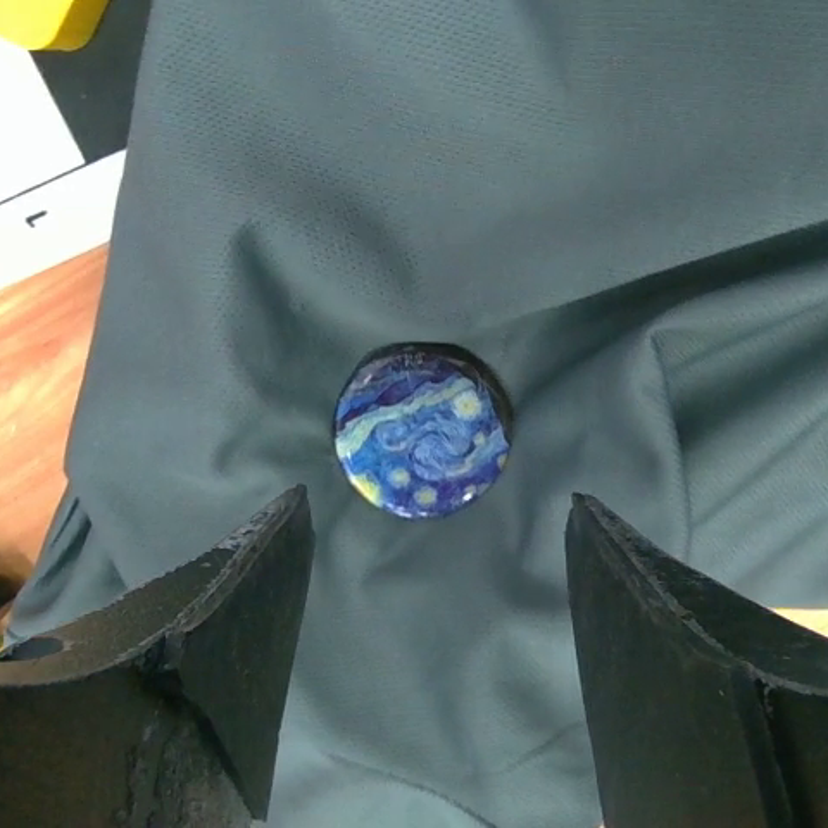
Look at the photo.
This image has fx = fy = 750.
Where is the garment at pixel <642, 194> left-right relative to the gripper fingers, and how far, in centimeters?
My estimate is 3.9 cm to the right.
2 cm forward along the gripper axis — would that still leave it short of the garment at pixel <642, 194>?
Yep.
